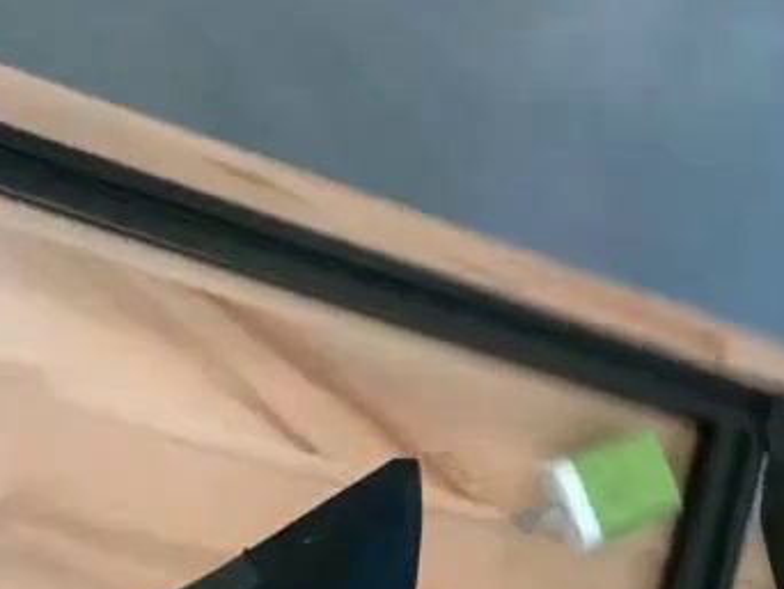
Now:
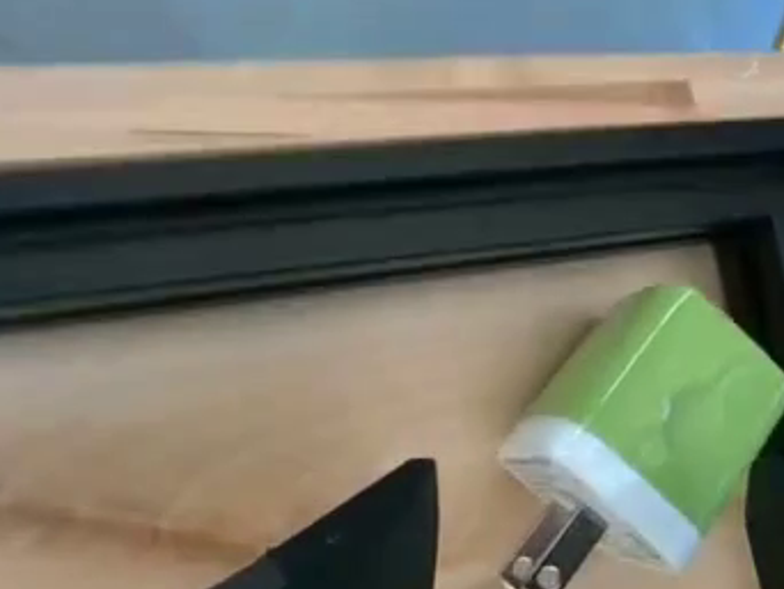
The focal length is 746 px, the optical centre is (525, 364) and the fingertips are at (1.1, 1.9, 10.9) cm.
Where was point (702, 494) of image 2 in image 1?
[613, 516]
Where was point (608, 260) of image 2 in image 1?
[641, 406]
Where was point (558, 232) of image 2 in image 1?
[617, 381]
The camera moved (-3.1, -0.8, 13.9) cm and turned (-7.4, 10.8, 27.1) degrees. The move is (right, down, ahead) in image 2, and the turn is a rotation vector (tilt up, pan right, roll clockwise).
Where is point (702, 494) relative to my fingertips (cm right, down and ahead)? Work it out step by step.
Same point in image 1: (613, 516)
Lens distortion: small
Without the rotation = (613, 516) rotated by (7.4, -10.8, -27.1) degrees = (512, 397)
Shift in x = 512 - 702 = -190 px
Pixels from centre = 512 - 525 = -13 px
Depth = (focal length * move right - pixels from centre * move ahead) / shift = (746 * (-3.1) - (-13) * 13.9) / (-190) = (-2312.6 - (-180.7)) / (-190) = -2131.9 / (-190) = 11.2 cm
Right of the camera = (x - centre x) * depth / focal length = (702 - 525) * 11.2 / 746 = 2.7 cm
Down from the camera = (y - centre y) * depth / focal length = (494 - 364) * 11.2 / 746 = 2.0 cm
Offset = (right, down, depth) - fingertips = (2.7, 2.0, 11.2) - (1.1, 1.9, 10.9) = (1.6, 0.1, 0.3) cm
Between the fingers? yes
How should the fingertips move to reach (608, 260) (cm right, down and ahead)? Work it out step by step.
Same point in image 1: (641, 406)
Lens distortion: small
Without the rotation = (641, 406) rotated by (7.4, -10.8, -27.1) degrees = (489, 288)
Shift in x = 489 - 608 = -119 px
Pixels from centre = 489 - 525 = -36 px
Depth = (focal length * move right - pixels from centre * move ahead) / shift = (746 * (-3.1) - (-36) * 13.9) / (-119) = (-2312.6 - (-500.4)) / (-119) = -1812.2 / (-119) = 15.2 cm
Right of the camera = (x - centre x) * depth / focal length = (608 - 525) * 15.2 / 746 = 1.7 cm
Down from the camera = (y - centre y) * depth / focal length = (260 - 364) * 15.2 / 746 = -2.1 cm
Offset = (right, down, depth) - fingertips = (1.7, -2.1, 15.2) - (1.1, 1.9, 10.9) = (0.6, -4.0, 4.3) cm
Between the fingers? no
